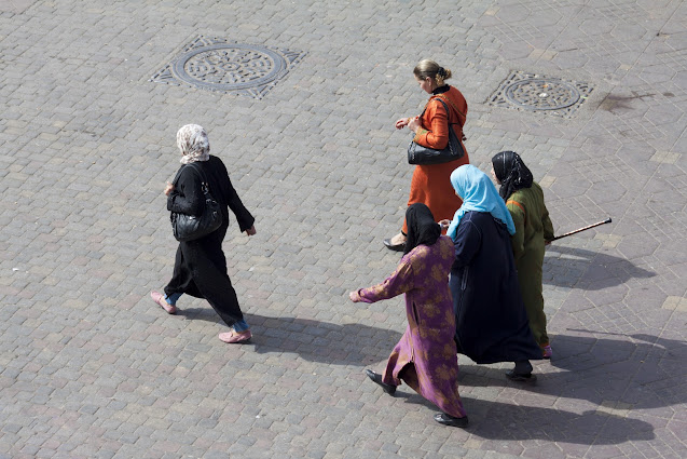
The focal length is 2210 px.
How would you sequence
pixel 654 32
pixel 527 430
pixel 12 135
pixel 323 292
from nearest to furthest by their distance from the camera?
pixel 527 430 → pixel 323 292 → pixel 12 135 → pixel 654 32

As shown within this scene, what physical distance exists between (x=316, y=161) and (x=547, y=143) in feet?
7.95

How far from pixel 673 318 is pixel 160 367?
13.6ft

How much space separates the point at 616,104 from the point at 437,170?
5.98 m

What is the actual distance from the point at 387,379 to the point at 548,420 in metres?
1.22

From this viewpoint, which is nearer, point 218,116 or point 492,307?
point 492,307

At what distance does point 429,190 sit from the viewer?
61.2 ft

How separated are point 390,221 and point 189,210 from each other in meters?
4.38

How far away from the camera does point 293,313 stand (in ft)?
58.7

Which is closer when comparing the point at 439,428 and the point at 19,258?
the point at 439,428

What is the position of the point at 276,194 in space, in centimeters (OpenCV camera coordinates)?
(-64, -33, 2098)

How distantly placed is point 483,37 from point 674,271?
8466 mm

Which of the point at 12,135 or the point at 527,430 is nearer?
the point at 527,430

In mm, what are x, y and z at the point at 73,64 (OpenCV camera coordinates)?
(-3115, -1906, 25484)

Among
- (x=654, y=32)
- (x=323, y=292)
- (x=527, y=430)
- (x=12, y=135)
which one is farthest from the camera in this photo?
(x=654, y=32)

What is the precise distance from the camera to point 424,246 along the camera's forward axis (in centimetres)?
1443

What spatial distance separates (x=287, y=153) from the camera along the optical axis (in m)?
22.3

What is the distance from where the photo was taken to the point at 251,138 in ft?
74.6

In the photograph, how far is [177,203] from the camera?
53.7 ft

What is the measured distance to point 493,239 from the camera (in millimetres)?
15187

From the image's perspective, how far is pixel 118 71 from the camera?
25.2 m

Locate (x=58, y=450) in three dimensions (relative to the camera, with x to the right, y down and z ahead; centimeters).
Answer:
(-192, 149, 1491)

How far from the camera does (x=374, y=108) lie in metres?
23.9
